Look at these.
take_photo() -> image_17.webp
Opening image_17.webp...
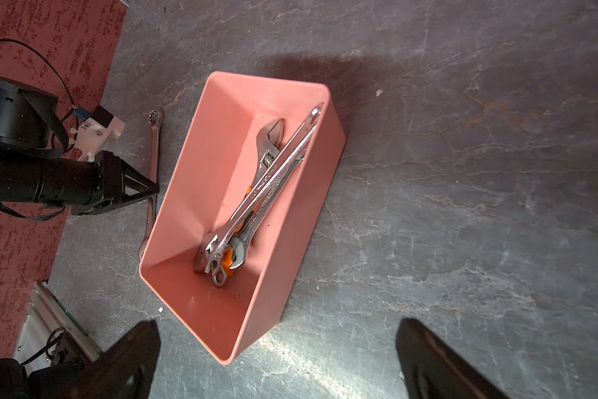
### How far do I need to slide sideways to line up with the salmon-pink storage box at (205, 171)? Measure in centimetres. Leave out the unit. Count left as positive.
9.0

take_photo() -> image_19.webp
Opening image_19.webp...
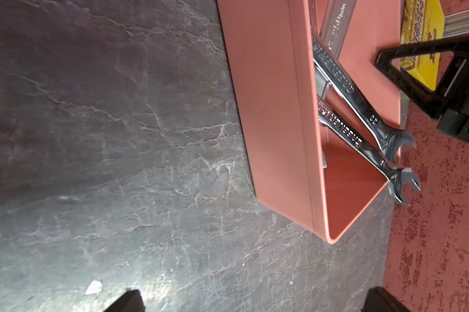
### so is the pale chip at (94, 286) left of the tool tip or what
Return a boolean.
true

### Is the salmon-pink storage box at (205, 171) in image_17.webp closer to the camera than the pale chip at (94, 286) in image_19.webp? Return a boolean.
false

